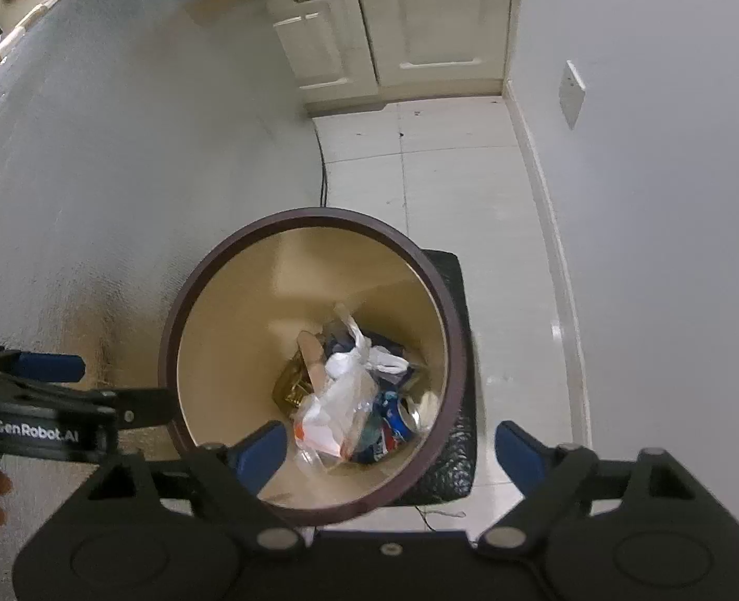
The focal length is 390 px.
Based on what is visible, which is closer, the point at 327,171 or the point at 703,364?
the point at 703,364

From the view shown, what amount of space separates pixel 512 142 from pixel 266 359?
2.727ft

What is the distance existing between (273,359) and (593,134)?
1.893ft

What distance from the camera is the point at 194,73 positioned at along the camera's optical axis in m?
0.421

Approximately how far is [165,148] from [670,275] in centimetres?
59.6

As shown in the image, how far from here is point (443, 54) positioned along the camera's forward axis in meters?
0.845

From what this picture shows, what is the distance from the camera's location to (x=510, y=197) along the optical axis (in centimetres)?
86.0

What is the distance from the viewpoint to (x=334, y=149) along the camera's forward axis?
0.992m

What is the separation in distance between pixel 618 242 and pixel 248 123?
0.606m

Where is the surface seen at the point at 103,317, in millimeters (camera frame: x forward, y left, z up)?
(284, 235, -10)

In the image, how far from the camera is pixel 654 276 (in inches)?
15.04

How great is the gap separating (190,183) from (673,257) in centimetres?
57.3

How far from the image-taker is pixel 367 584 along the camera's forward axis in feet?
0.142

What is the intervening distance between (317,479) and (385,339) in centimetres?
18.6

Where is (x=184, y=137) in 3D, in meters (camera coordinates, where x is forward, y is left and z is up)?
(0.411, 0.230, 0.203)

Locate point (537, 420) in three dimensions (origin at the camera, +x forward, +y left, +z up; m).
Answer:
(0.691, -0.332, -0.235)

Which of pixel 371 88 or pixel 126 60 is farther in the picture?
pixel 371 88

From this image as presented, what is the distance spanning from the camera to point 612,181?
1.535 feet

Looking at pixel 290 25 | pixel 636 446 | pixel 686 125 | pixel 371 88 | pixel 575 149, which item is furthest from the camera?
pixel 371 88

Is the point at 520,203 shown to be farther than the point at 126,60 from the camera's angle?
Yes

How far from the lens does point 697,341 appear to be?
11.65 inches

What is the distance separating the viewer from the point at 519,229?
0.830m

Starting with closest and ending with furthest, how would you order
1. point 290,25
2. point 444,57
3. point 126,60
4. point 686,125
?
point 686,125, point 126,60, point 290,25, point 444,57
